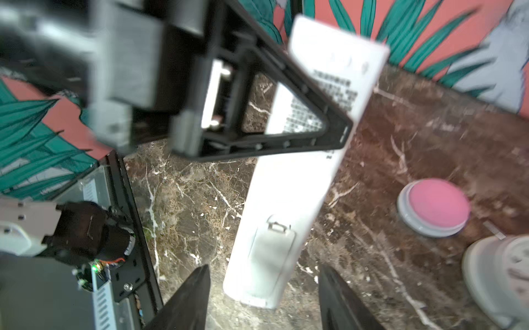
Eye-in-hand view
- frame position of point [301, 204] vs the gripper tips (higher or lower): higher
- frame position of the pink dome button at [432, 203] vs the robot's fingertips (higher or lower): higher
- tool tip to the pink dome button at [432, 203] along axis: 6 inches
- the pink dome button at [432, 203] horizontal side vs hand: right
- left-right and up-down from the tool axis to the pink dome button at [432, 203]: right by 10 inches / down by 3 inches
